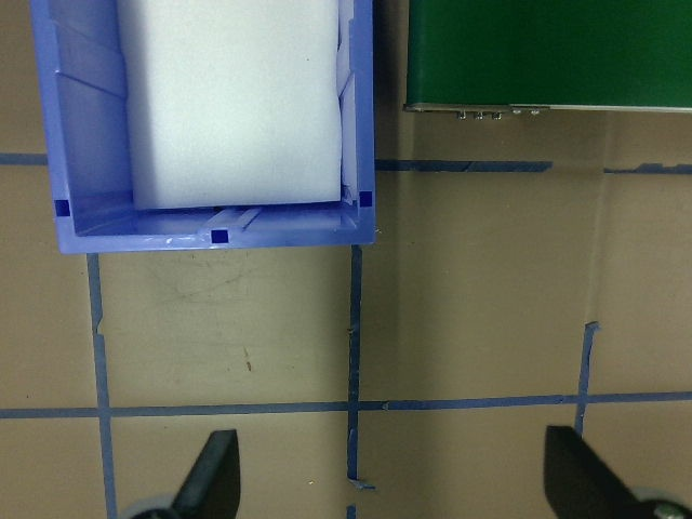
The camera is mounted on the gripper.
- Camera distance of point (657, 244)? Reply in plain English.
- The distance from the camera to point (657, 244) is 50.0 cm.
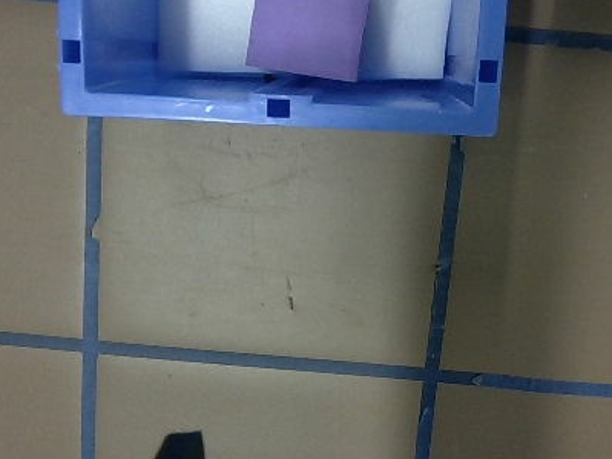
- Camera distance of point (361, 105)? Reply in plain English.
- The distance from the camera to point (361, 105) is 33.1 cm.
